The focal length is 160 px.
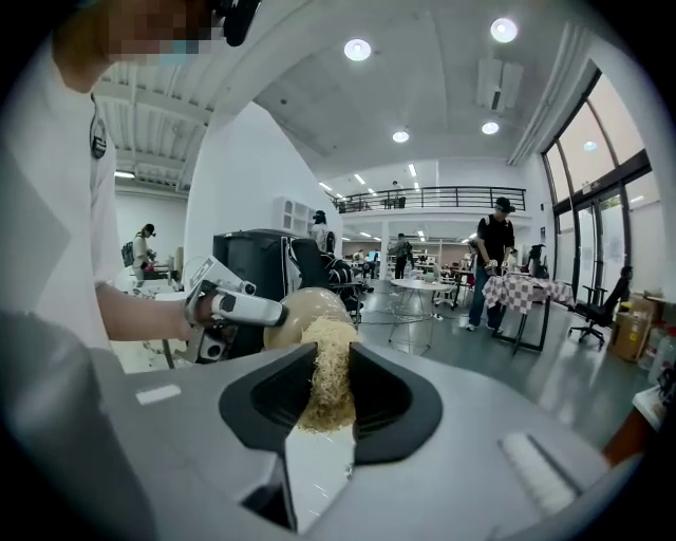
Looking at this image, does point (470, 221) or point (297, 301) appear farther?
point (470, 221)

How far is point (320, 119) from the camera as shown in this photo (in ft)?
15.635

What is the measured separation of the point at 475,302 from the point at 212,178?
3.447 metres

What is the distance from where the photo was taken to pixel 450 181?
5145 millimetres

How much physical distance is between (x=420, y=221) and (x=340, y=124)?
4.774 m

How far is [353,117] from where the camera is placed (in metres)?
4.527

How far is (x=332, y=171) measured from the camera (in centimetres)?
775.7

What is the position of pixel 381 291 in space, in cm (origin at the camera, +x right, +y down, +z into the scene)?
(133.8, 74.7, 430.9)

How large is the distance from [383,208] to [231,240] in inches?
261.58

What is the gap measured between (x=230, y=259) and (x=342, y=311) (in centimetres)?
163.1

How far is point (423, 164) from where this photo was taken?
578.0cm

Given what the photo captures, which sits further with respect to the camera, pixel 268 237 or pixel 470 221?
pixel 470 221

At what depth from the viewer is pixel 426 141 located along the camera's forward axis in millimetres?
4665

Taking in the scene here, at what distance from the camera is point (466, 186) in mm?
4520

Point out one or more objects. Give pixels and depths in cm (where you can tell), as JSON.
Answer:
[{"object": "bowl", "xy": [294, 308], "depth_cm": 16.4}, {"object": "scrubber", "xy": [329, 365]}]

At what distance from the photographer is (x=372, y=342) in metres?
1.578

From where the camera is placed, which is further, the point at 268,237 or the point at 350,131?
the point at 350,131

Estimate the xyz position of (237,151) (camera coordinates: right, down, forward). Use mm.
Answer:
(-1547, -1807, 2024)
